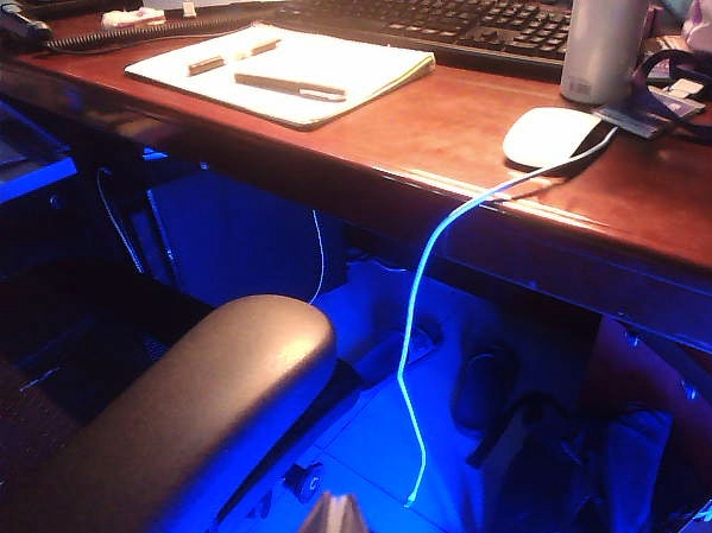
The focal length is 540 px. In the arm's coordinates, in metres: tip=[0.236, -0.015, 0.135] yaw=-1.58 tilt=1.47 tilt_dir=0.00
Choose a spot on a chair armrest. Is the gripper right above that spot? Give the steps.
Chair armrest: at (180, 417)
Where the gripper would land: below the picture
Gap right in the picture ≈ -0.120 m
Gap up in the picture ≈ 0.151 m
Picture right, in the arm's axes = (cos(yaw), sin(yaw)) = (cos(-1.58), sin(-1.58)) = (-0.009, -1.000)
Picture up, in the arm's axes = (-sin(yaw), cos(yaw)) = (1.000, -0.009)
Move = gap right × picture right + gap up × picture up = -0.120 × (-0.009, -1.000) + 0.151 × (1.000, -0.009) = (0.152, 0.119) m
New position = tip + move = (0.236, -0.015) + (0.152, 0.119) = (0.388, 0.104) m
Distance to move = √(0.152² + 0.119²) = 0.193 m
Lined up (within 0.02 m)? 0.193 ≥ 0.02, so no
